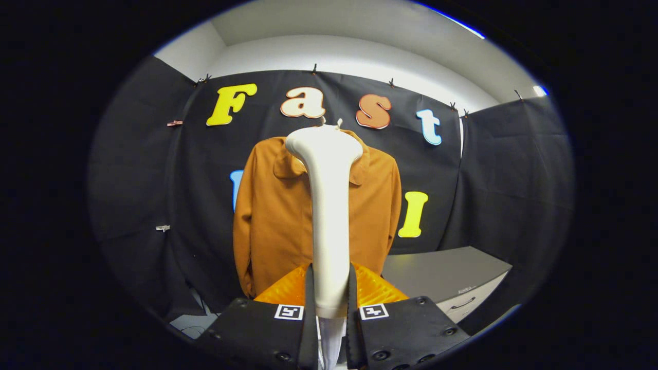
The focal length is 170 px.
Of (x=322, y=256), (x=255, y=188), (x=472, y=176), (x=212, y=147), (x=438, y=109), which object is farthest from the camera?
(x=438, y=109)

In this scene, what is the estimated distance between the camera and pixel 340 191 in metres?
0.13

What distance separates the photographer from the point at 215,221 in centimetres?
72.5

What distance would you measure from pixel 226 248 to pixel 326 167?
91.7 centimetres

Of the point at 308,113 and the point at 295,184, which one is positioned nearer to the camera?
the point at 295,184

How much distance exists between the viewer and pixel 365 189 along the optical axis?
0.43 m

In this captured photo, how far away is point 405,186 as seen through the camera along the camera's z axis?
0.90m

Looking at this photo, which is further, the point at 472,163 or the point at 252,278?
the point at 472,163

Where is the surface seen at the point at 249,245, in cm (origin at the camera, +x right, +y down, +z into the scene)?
(-22.7, 16.7, 39.8)

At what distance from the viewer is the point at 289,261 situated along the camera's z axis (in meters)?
0.40

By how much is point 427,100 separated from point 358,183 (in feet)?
3.35

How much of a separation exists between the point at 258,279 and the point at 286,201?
27.7 cm

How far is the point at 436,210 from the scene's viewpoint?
92.8 cm

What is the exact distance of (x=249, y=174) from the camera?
40.8cm

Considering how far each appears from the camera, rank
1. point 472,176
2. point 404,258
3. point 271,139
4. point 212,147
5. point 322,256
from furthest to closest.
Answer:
point 472,176 → point 212,147 → point 404,258 → point 271,139 → point 322,256

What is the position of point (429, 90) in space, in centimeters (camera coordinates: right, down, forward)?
(72.4, -87.6, 87.7)

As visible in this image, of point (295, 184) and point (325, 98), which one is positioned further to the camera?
point (325, 98)

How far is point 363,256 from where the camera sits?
41.5 centimetres

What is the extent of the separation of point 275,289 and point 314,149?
123 mm

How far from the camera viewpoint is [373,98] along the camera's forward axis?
824mm

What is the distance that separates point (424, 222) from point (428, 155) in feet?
1.55

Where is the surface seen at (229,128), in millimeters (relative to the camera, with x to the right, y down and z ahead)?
(-565, -395, 729)

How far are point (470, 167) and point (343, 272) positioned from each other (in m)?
1.18
